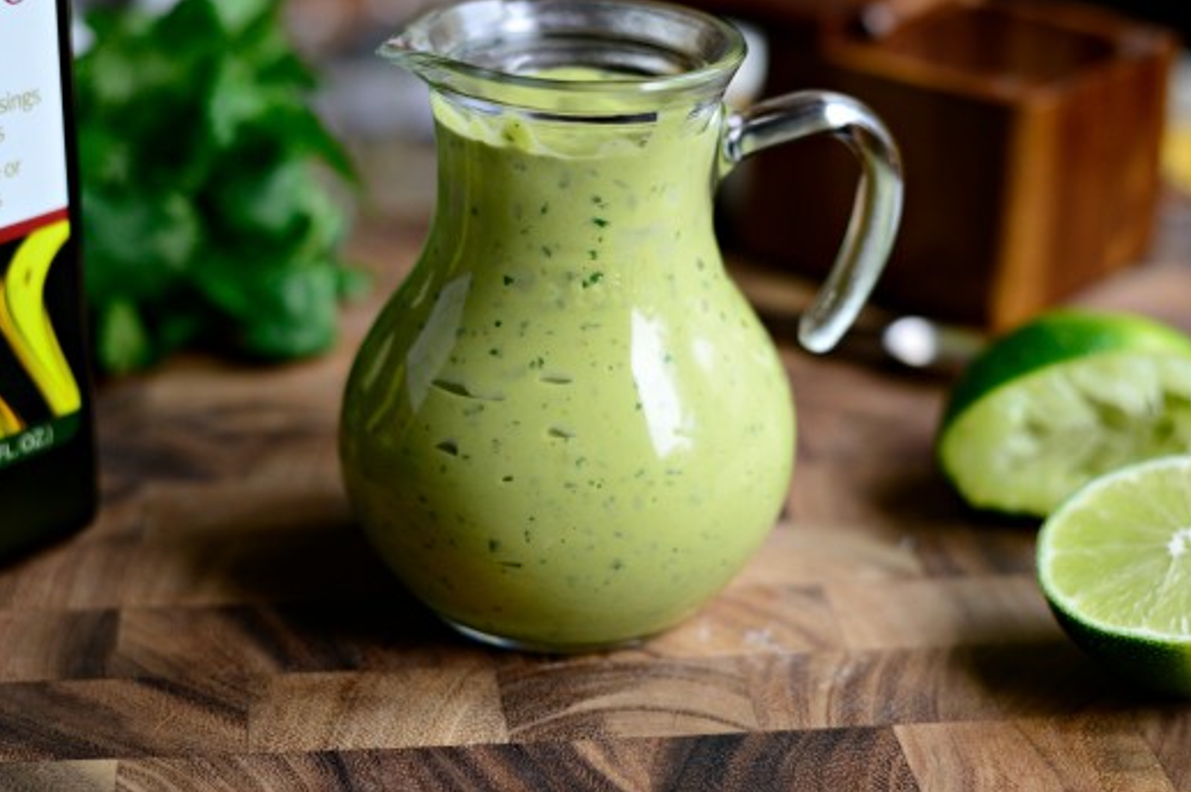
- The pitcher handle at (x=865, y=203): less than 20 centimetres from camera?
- no
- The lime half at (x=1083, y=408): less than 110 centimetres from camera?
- yes
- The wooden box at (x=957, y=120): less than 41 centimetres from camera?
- no
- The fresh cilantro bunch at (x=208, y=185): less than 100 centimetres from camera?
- yes
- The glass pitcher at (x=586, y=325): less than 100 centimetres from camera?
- yes
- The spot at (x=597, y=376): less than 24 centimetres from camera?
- no
